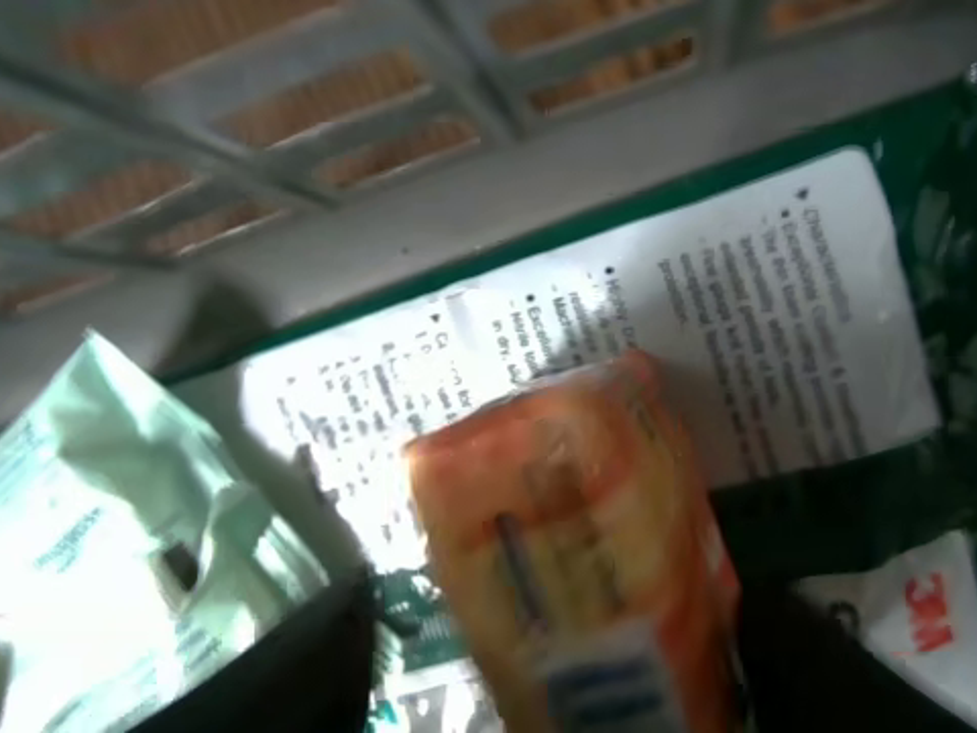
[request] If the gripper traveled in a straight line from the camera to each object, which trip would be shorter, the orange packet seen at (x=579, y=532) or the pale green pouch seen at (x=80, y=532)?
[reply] the orange packet
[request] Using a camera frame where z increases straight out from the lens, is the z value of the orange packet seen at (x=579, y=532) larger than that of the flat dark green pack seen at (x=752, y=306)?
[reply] no
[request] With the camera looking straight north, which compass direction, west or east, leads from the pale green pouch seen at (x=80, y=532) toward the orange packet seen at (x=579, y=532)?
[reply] east
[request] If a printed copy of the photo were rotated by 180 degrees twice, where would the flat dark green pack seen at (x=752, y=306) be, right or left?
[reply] right
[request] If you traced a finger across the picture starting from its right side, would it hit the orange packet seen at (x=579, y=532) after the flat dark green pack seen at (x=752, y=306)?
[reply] yes
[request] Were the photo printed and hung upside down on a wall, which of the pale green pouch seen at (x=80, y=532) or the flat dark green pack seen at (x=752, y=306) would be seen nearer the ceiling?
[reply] the pale green pouch
